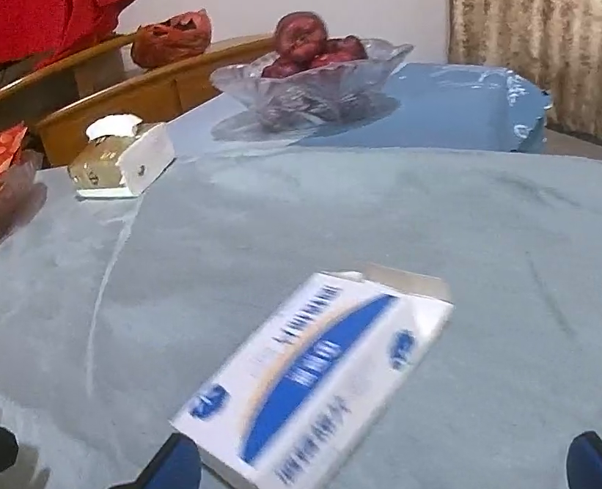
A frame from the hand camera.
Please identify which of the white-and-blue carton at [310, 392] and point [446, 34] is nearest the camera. the white-and-blue carton at [310, 392]
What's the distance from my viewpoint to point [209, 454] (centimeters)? roughly 14.9 cm
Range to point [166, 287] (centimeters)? roughly 30.5 cm
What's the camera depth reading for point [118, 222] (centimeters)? roughly 42.3 cm
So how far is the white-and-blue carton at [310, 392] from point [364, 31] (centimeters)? roughly 206.4 cm
